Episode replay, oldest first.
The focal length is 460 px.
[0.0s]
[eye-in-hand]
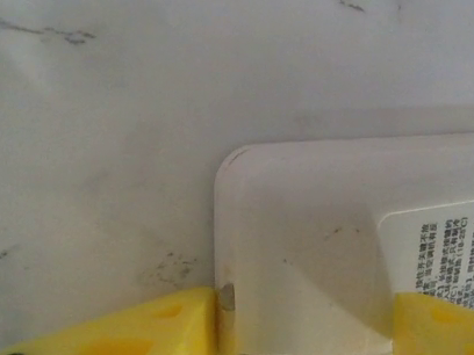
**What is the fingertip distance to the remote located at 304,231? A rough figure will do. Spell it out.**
One inch.

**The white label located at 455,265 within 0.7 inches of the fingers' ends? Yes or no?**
No.

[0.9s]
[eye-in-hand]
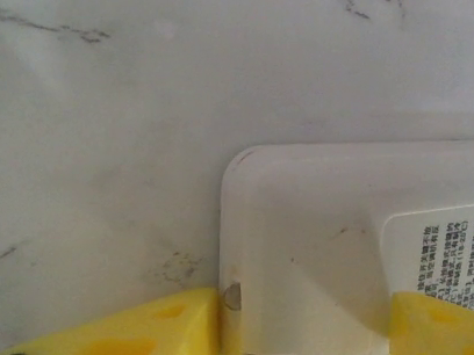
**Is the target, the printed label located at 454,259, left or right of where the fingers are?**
Right.

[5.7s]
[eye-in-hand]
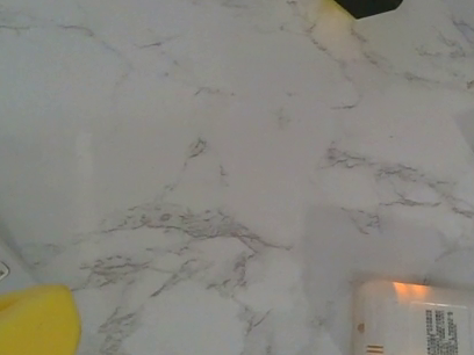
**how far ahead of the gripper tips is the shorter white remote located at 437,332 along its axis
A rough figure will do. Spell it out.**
Four inches.

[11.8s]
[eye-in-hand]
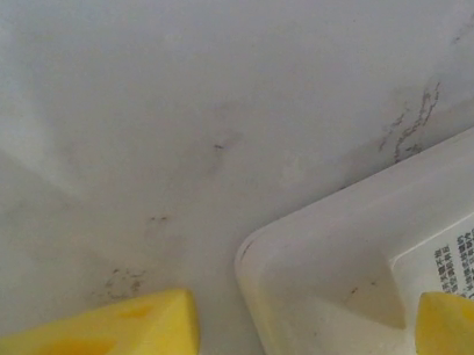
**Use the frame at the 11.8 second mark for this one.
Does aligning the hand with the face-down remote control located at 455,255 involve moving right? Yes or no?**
Yes.

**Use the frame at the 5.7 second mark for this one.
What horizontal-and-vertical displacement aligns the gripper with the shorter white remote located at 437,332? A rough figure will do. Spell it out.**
Right three inches, down five inches.

